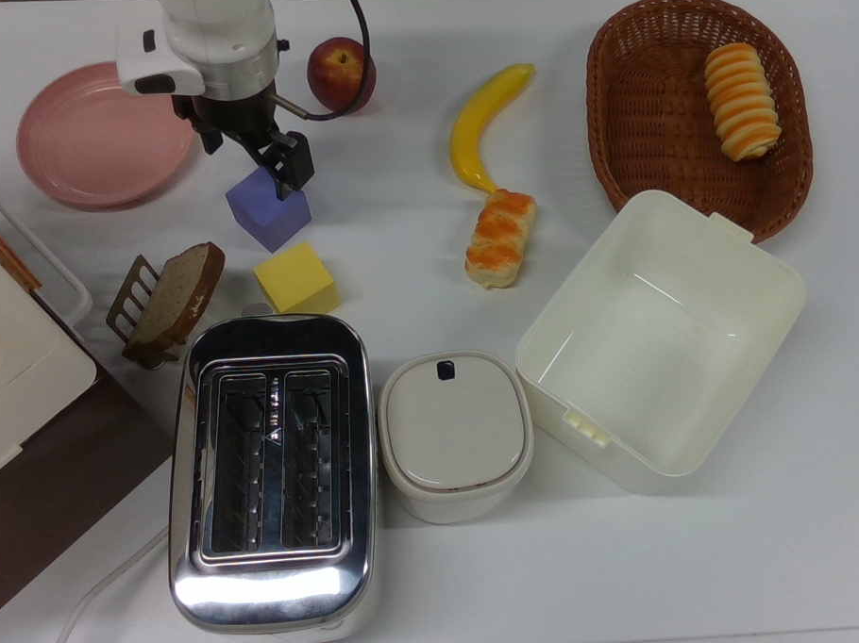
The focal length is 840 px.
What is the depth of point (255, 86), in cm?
70.0
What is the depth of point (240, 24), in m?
0.634
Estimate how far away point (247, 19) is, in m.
0.635
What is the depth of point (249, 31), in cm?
64.9
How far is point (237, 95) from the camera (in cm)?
70.1
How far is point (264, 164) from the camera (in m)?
0.804
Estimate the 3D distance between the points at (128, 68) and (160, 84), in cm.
2.6
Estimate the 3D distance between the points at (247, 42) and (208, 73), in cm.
4.4
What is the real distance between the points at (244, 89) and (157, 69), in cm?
6.9
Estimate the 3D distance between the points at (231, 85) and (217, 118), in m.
0.059
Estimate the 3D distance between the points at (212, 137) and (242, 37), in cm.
23.0
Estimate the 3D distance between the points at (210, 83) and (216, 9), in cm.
8.5
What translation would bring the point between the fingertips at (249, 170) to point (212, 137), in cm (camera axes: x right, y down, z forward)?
-3.4, -3.1, -1.5
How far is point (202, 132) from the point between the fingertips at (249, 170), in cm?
6.0
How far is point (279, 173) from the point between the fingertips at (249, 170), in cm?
7.3
